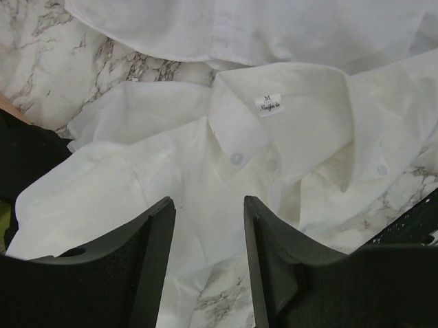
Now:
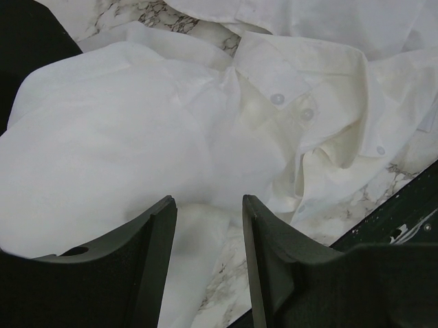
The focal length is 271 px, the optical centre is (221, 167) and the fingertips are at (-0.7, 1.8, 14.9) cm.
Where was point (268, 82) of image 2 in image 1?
[230, 139]
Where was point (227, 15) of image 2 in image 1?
[203, 54]
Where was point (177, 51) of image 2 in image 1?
[162, 102]
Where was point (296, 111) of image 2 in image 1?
[262, 161]
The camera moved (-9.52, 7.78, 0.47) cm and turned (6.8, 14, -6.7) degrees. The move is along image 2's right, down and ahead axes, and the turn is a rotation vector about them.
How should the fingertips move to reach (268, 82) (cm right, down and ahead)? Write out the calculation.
Same point in image 1: (230, 139)
Lens distortion: small
With the camera's turn undone = (230, 139) rotated by (-6.8, -14, 6.7) degrees = (165, 168)
Disparity in x = 165 − 268 = -103 px
Pixels from centre = 165 − 221 = -56 px
Depth = (focal length × move right − pixels from centre × move ahead) ÷ disparity = (271 × (-9.52) − (-56) × 0.47) ÷ (-103) = (-2579.92 − (-26.32)) ÷ (-103) = -2553.6 ÷ (-103) = 24.8 cm
Right of the camera = (x − centre x) × depth ÷ focal length = (268 − 221) × 24.8 ÷ 271 = 4.3 cm
Down from the camera = (y − centre y) × depth ÷ focal length = (82 − 167) × 24.8 ÷ 271 = -7.8 cm
Offset = (right, down, depth) − fingertips = (4.3, -7.8, 24.8) − (-0.7, 1.8, 14.9) = (5.0, -9.6, 9.9) cm
Is that point where the fingertips would close? no
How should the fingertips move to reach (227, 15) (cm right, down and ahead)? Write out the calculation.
Same point in image 1: (203, 54)
Lens distortion: small
With the camera's turn undone = (203, 54) rotated by (-6.8, -14, 6.7) degrees = (148, 81)
Disparity in x = 148 − 227 = -79 px
Pixels from centre = 148 − 221 = -73 px
Depth = (focal length × move right − pixels from centre × move ahead) ÷ disparity = (271 × (-9.52) − (-73) × 0.47) ÷ (-79) = (-2579.92 − (-34.31)) ÷ (-79) = -2545.61 ÷ (-79) = 32.2 cm
Right of the camera ≈ 0.6 cm
Down from the camera ≈ -18.2 cm
Offset = (right, down, depth) − fingertips = (0.6, -18.2, 32.2) − (-0.7, 1.8, 14.9) = (1.3, -20.0, 17.3) cm
Is that point where the fingertips would close? no
